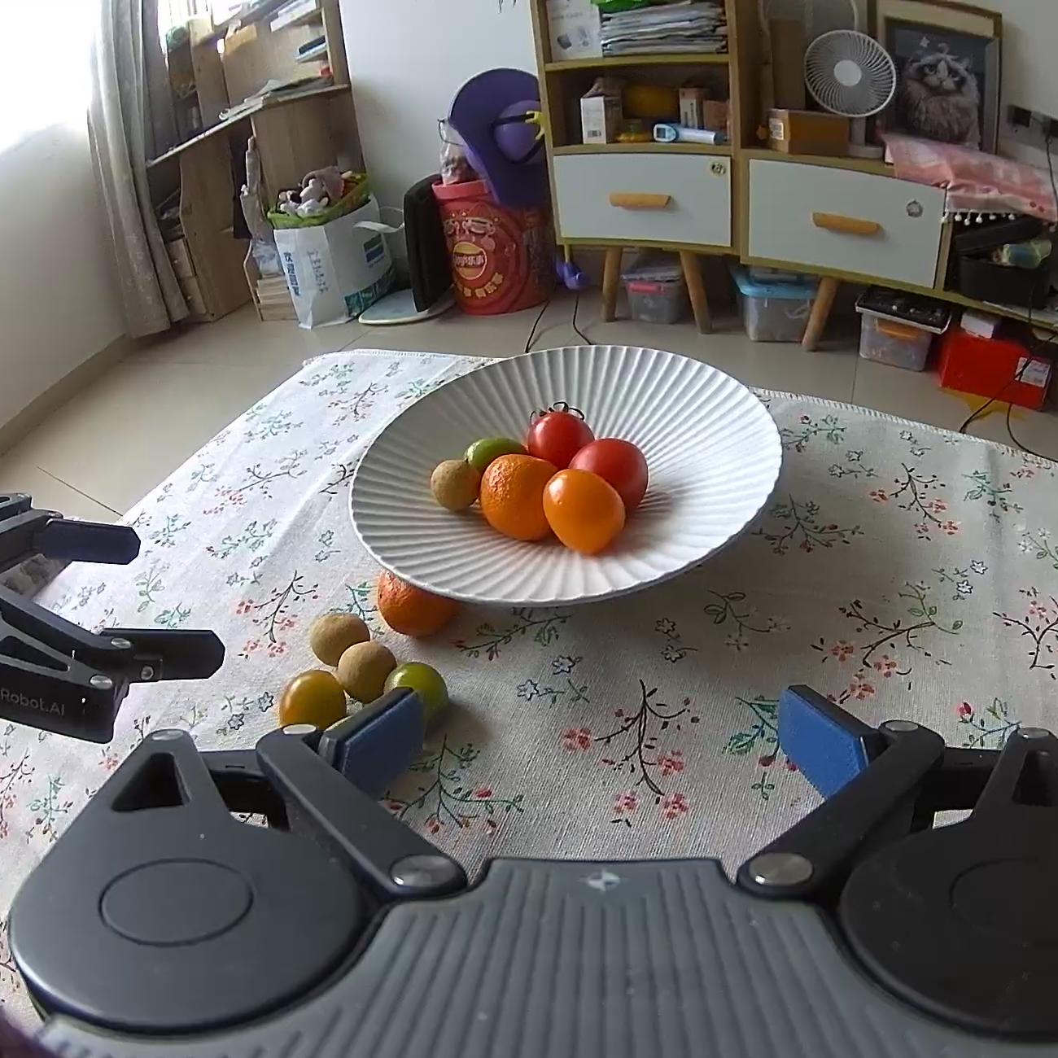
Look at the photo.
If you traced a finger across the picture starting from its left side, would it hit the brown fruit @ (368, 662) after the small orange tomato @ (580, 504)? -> no
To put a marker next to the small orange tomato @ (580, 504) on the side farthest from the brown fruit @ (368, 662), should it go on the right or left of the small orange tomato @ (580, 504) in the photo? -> right
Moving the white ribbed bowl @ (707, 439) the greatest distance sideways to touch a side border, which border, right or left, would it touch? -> left
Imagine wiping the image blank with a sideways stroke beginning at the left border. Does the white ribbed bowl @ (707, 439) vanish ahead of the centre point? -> no
